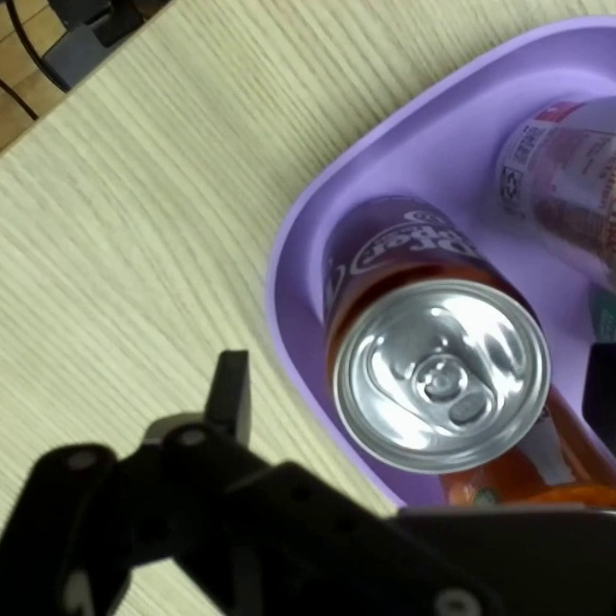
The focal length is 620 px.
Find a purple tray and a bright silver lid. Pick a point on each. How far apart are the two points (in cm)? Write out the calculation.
Purple tray: pixel (589, 56), depth: about 22.2 cm
Bright silver lid: pixel (441, 369), depth: about 14.9 cm
Difference across the image: about 12.4 cm
Depth difference = 22.2 - 14.9 = 7.3 cm
Straight-line distance = sqrt(difference across the image^2 + depth difference^2) = sqrt(12.4^2 + 7.3^2) = 14.4 cm
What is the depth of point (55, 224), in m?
0.252
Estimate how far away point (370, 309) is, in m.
0.152
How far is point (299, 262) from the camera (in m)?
0.251
